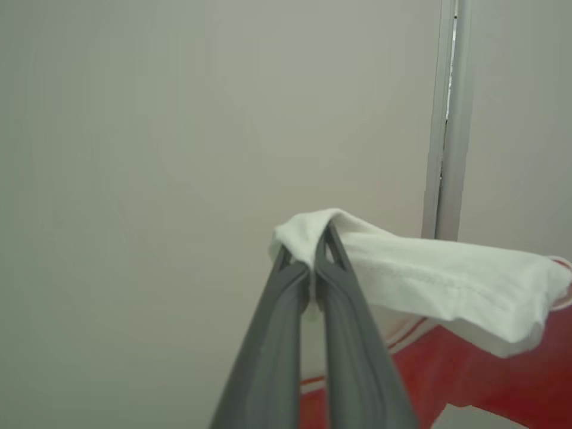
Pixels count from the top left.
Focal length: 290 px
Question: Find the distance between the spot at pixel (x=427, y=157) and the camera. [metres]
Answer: Maybe 0.501 metres.

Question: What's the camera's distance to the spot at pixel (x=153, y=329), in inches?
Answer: I'd say 21.1 inches.

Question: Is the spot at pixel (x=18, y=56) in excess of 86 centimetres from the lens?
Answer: no

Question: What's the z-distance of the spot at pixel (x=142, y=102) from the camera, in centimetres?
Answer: Around 48.9 centimetres.

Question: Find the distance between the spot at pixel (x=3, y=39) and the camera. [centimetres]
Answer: Looks like 47.5 centimetres.

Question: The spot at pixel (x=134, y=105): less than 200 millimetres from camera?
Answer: no

